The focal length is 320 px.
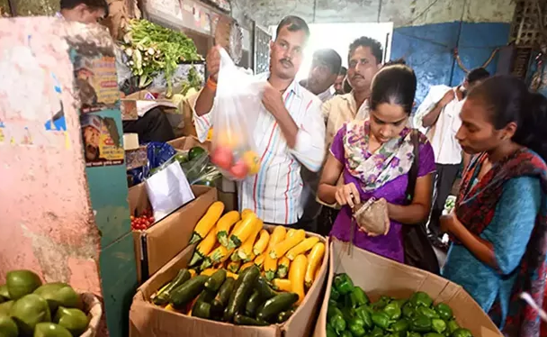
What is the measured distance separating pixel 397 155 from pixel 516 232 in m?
0.40

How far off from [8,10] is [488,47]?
9.85 ft

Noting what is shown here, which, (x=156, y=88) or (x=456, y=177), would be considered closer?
(x=456, y=177)

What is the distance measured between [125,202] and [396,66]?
94cm

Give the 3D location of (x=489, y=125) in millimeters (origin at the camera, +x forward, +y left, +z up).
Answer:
(767, -510, 101)

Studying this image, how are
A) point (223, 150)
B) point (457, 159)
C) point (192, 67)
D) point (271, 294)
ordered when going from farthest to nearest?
point (192, 67), point (457, 159), point (223, 150), point (271, 294)

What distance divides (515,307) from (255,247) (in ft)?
2.73

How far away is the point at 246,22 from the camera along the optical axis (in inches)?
54.0

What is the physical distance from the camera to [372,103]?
1.07m

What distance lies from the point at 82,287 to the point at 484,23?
245 centimetres

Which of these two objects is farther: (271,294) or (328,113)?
(328,113)

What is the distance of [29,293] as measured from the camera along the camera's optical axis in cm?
78

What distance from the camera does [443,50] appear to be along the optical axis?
2.64 m

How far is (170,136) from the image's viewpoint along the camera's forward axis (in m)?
2.35

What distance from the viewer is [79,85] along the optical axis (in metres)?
0.74

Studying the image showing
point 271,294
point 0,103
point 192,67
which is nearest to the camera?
point 0,103

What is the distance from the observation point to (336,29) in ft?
4.15

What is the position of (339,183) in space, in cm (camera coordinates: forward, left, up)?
(124, -25, -6)

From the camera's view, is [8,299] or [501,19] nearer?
[8,299]

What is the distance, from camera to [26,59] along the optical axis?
0.74 metres

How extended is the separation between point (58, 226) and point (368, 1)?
129 cm

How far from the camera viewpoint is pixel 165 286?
41.4 inches

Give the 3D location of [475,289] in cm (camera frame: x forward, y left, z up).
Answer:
(102, -63, -38)
